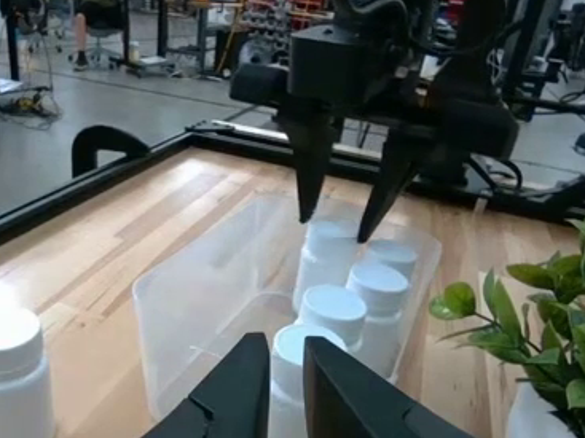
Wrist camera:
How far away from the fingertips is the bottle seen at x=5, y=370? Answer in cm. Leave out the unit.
17.5
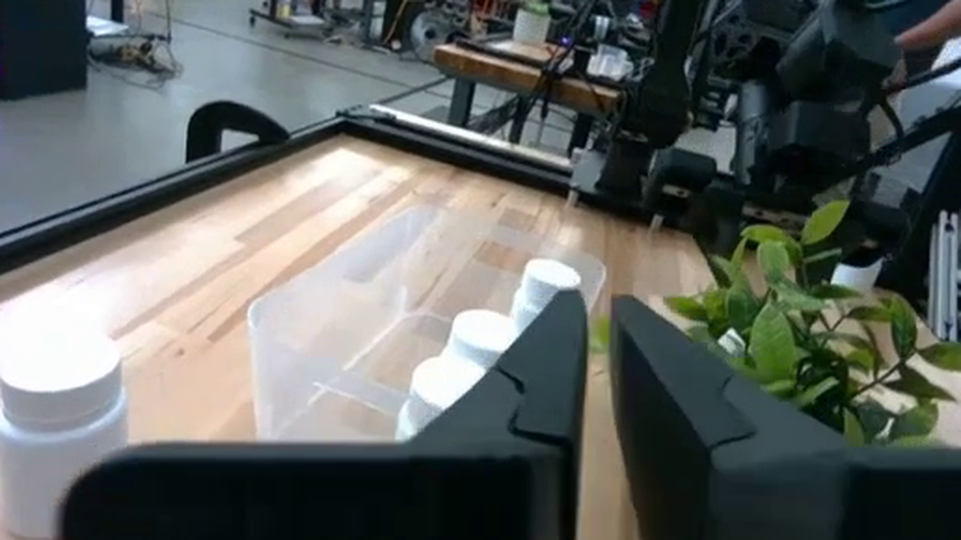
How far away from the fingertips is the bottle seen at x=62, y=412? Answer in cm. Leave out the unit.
21.8
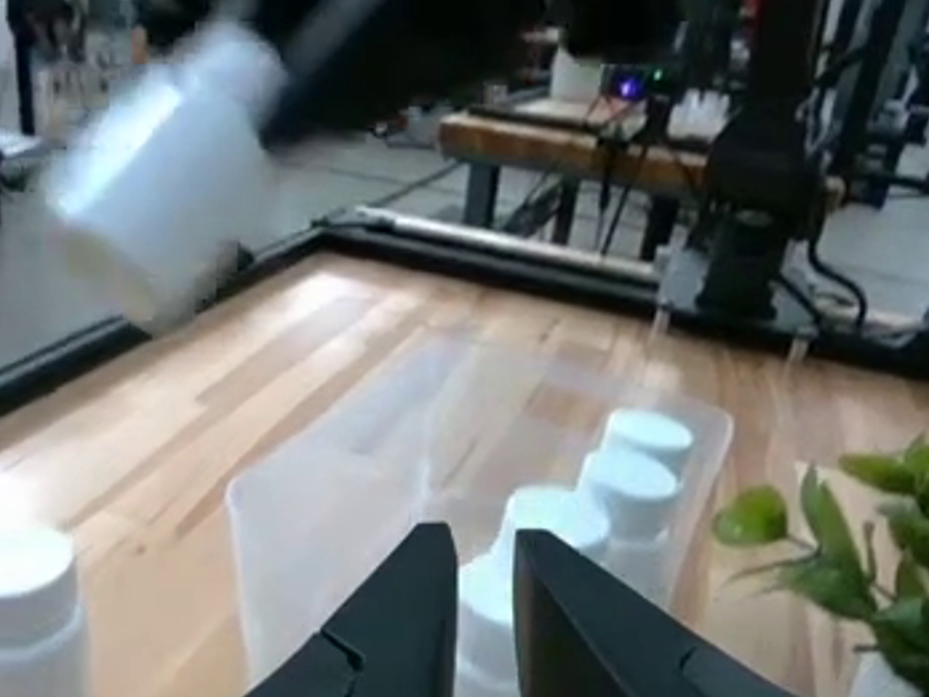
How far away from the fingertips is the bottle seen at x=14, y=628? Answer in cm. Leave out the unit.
18.0
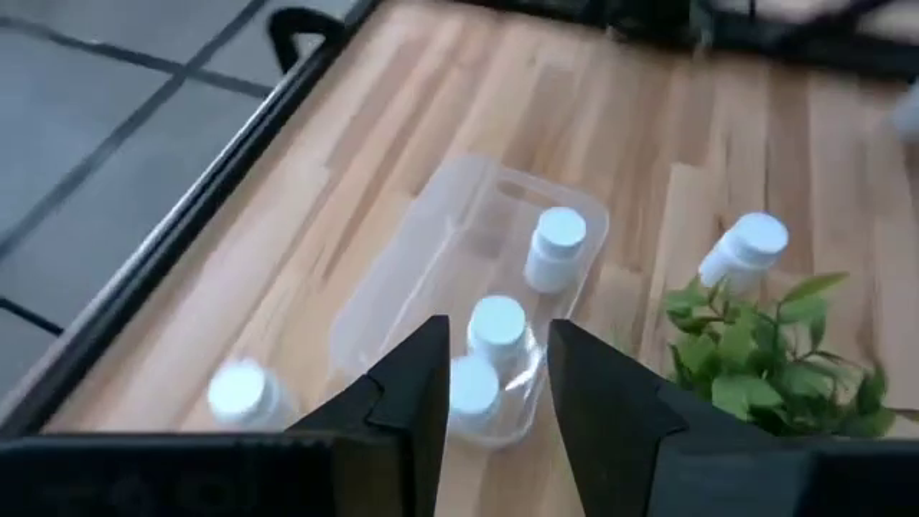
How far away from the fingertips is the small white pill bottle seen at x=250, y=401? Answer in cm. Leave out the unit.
23.5
